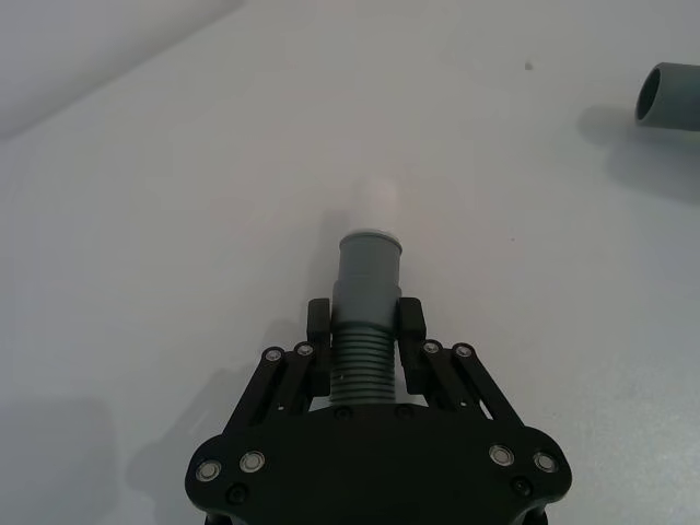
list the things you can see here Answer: there's a black gripper, a grey ribbed pipe piece between its fingers, another grey tube off to the right, and a white surface.
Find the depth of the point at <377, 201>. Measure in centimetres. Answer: 18
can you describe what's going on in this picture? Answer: a black two-fingered gripper is reaching over a plain white surface, with a grey pipe piece that has a ribbed section between its fingers. another grey tube is partly in view at the upper right. soft shadows fall across the surface.
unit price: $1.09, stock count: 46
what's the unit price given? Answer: the unit price is $1.09.
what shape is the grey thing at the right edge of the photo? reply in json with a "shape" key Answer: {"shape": "cylinder"}
